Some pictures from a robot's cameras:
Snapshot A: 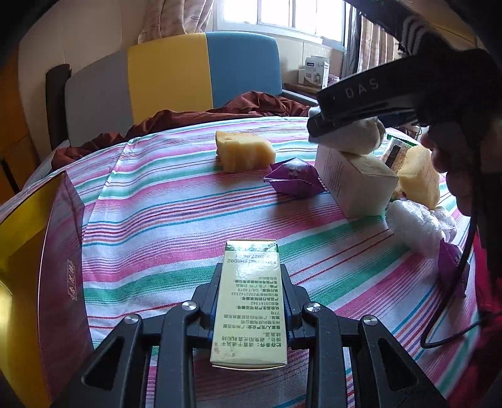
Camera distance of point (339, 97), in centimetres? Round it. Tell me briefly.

Estimated at 9 centimetres.

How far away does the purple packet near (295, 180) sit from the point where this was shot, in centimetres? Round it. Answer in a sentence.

It's 17 centimetres away.

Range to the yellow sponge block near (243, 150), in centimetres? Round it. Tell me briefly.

21 centimetres or so.

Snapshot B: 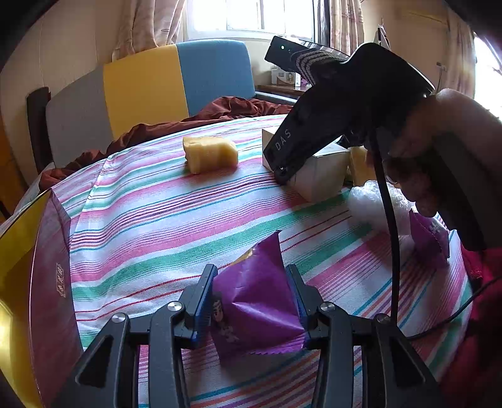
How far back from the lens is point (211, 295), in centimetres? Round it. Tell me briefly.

Approximately 9 centimetres.

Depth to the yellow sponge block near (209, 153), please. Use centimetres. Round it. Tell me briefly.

Somewhere near 22 centimetres.

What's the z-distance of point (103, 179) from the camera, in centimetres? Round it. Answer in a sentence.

I'd estimate 25 centimetres.

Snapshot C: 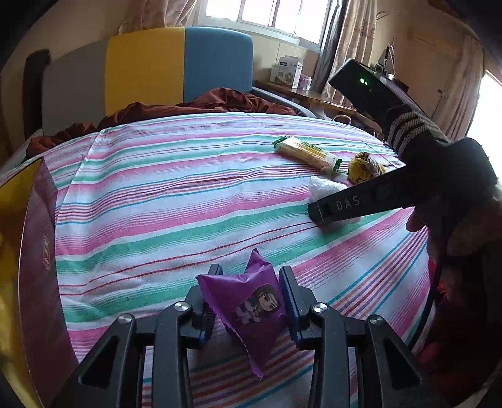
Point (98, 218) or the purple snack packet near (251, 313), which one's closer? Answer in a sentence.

That would be the purple snack packet near (251, 313).

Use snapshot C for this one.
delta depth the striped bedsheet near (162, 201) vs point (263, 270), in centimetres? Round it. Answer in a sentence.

I'd say 7 centimetres.

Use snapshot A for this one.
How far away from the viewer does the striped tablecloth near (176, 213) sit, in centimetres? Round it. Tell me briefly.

Roughly 17 centimetres.

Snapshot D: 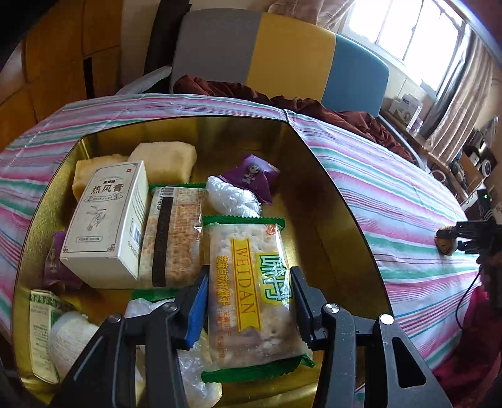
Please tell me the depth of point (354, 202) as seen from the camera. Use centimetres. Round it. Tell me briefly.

Roughly 24 centimetres from the viewpoint.

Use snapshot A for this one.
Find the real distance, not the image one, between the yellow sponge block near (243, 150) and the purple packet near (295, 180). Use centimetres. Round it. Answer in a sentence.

I get 7 centimetres.

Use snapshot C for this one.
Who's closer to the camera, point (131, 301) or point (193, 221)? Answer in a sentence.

Point (131, 301) is closer.

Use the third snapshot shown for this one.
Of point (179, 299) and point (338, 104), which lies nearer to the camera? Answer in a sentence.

That's point (179, 299).

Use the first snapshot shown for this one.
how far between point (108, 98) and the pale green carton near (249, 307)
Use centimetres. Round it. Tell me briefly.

About 99 centimetres apart.

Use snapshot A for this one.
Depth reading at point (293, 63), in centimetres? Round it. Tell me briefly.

101 centimetres from the camera.

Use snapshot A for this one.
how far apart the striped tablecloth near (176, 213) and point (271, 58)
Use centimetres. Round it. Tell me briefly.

About 100 centimetres.

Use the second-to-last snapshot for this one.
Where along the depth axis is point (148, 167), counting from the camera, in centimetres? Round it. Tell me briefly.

About 21 centimetres from the camera.

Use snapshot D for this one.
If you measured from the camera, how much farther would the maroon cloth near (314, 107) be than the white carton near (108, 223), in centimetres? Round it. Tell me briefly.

About 31 centimetres further away.

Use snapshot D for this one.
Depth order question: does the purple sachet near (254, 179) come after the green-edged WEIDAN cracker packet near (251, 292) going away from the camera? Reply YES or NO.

YES

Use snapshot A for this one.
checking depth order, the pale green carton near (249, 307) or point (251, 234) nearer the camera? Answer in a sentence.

The pale green carton near (249, 307) is the nearer one.

